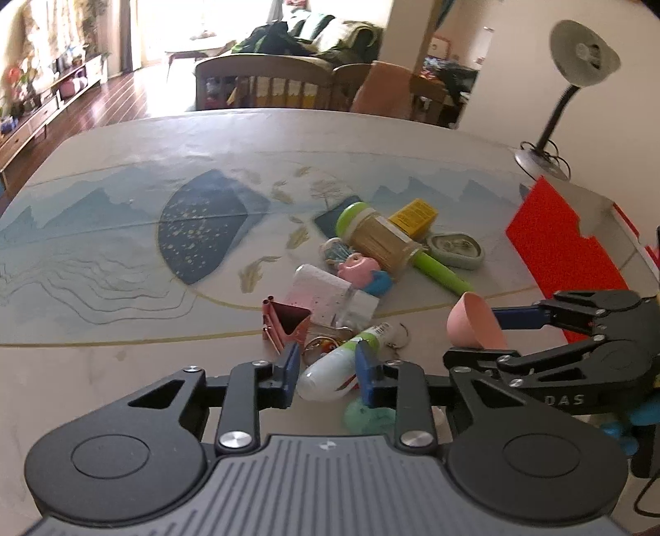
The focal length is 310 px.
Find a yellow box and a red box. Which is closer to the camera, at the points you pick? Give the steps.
Yellow box: pixel (413, 216), depth ≈ 32.3 cm
Red box: pixel (566, 256), depth ≈ 29.0 cm
Depths: 29.0 < 32.3
Answer: red box
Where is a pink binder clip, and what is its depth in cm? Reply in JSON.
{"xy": [287, 325], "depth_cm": 20.2}
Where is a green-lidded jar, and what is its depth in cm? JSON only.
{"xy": [380, 238], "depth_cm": 27.8}
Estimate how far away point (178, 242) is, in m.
0.284
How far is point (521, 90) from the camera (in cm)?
78.5
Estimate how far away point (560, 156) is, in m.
0.712
